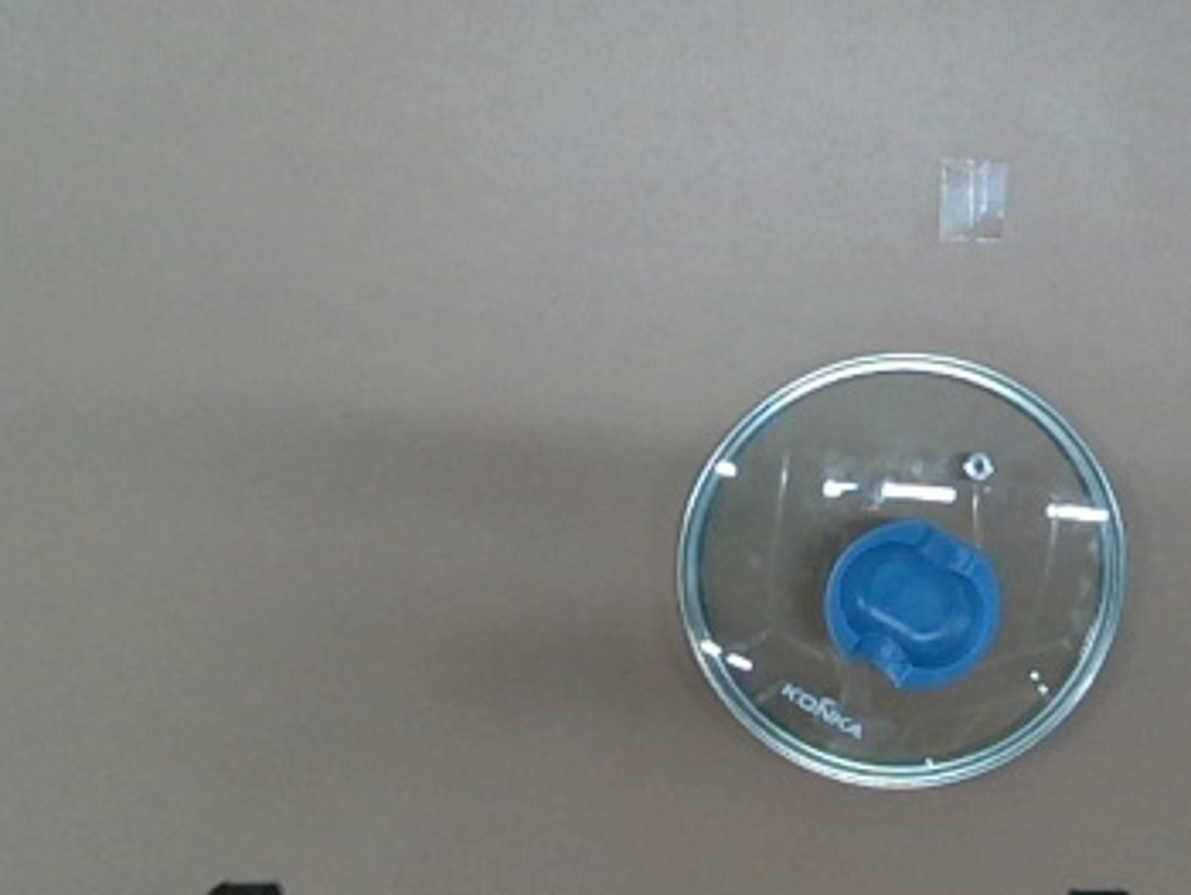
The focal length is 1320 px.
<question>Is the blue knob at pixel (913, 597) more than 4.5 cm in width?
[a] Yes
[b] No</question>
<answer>a</answer>
